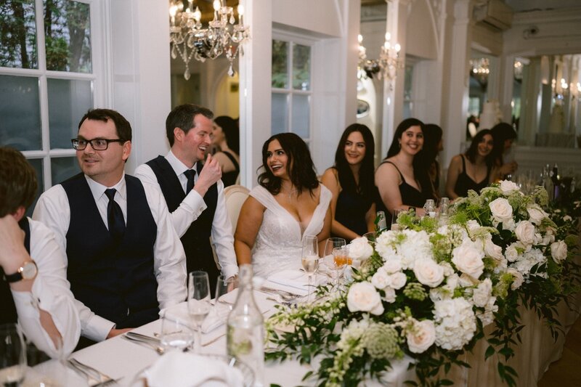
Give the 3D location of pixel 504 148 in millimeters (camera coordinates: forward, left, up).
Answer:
(5906, -2411, 508)

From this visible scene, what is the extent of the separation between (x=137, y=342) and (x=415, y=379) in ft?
2.90

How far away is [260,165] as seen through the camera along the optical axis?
4.20 m

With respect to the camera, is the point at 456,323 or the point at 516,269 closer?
the point at 456,323

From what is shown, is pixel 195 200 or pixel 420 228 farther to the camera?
pixel 195 200

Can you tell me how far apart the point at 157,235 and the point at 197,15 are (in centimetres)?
181

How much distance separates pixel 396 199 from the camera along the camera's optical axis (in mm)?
4215

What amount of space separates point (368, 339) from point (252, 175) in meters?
2.86

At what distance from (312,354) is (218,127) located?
12.9 feet

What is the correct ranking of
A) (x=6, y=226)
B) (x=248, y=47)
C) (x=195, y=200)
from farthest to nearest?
(x=248, y=47) → (x=195, y=200) → (x=6, y=226)

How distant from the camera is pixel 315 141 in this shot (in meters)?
5.30

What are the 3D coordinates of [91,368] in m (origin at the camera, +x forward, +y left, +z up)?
(1.44, 0.55, -0.48)

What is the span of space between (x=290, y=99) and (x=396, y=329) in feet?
11.7

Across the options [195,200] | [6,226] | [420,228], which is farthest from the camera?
[195,200]

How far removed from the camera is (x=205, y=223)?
9.80ft

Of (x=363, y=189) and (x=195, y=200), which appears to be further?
(x=363, y=189)

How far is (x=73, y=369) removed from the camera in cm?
145

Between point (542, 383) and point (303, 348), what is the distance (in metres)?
2.46

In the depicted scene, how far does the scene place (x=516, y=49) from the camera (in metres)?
9.28

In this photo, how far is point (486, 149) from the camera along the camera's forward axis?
5492 millimetres

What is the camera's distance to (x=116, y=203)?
222cm

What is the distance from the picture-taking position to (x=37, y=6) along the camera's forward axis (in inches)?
114

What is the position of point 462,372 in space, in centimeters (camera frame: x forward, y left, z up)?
(198, -65, -67)
